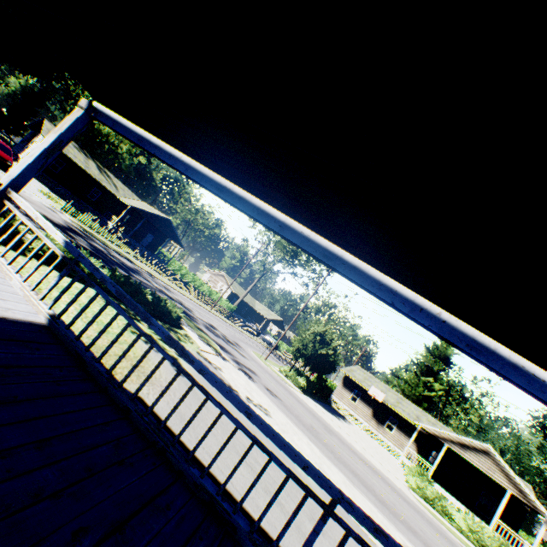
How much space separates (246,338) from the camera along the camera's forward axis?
3650cm

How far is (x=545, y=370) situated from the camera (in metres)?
3.05

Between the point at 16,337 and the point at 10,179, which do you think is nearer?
the point at 16,337

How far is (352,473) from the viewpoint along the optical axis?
12.8 metres

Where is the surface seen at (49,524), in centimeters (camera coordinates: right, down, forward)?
(-157, 175, 191)

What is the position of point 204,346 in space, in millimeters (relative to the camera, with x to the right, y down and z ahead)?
(-3669, 3897, 14586)

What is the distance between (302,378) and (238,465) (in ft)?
82.7

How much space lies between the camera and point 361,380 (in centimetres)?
3625

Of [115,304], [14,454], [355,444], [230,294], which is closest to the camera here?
[14,454]

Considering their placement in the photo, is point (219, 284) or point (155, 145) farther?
point (219, 284)

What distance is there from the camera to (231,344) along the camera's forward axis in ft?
74.2

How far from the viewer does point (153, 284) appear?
73.4 ft

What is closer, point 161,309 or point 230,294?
point 161,309

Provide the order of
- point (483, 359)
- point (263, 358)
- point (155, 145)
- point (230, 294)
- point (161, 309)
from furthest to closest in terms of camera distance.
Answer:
point (230, 294) > point (263, 358) > point (161, 309) > point (155, 145) > point (483, 359)

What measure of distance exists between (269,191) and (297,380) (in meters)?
25.6

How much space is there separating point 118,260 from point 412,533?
75.7ft

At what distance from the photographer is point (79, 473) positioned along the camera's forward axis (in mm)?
2398

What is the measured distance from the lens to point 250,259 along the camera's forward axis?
37.9m

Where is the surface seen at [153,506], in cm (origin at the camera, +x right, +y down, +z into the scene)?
(-115, 223, 262)

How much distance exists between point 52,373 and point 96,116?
16.6 ft

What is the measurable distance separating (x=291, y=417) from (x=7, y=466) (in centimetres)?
1396

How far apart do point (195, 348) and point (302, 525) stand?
28.7ft

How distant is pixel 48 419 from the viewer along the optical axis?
8.77ft
